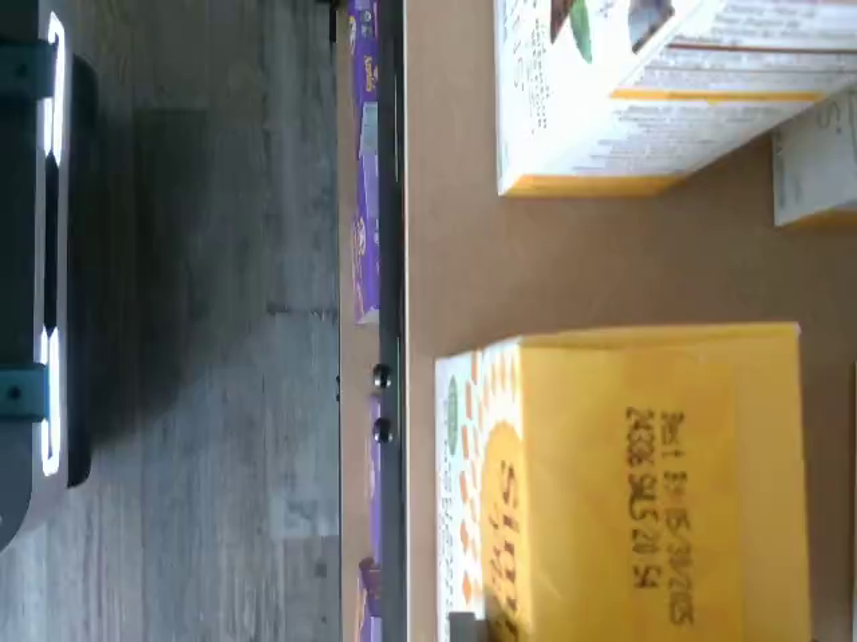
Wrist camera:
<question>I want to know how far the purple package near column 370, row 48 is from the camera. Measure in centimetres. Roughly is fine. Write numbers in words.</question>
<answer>seventy-one centimetres</answer>
